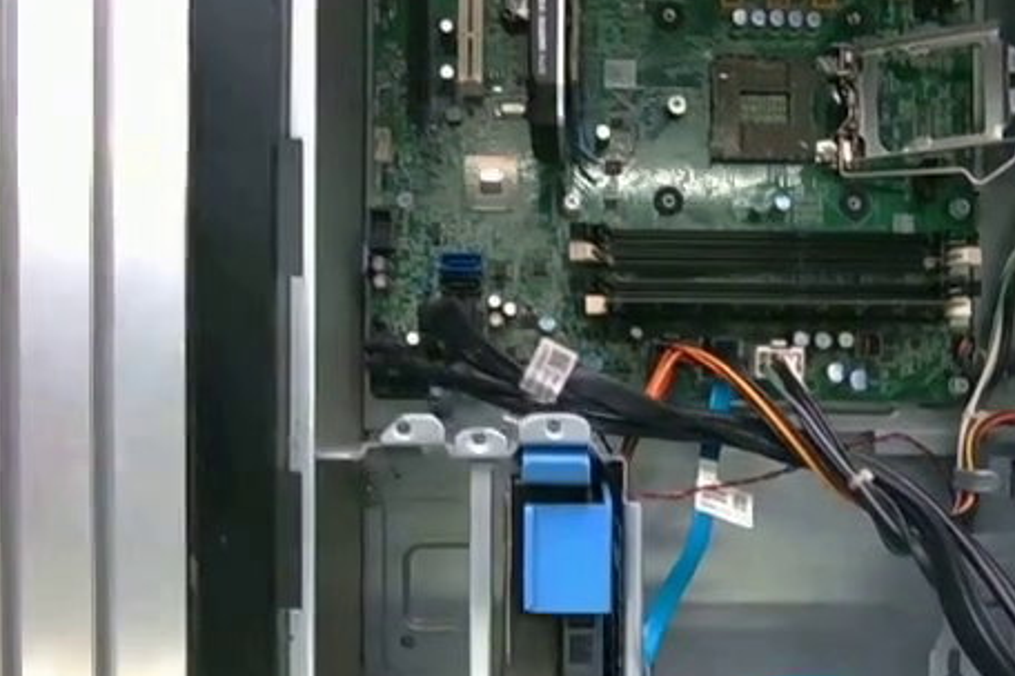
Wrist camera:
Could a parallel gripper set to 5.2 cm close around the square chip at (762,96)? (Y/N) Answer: Y
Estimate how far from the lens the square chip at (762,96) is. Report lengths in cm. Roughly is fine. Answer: roughly 35 cm
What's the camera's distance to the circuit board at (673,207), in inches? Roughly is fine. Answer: roughly 14 in
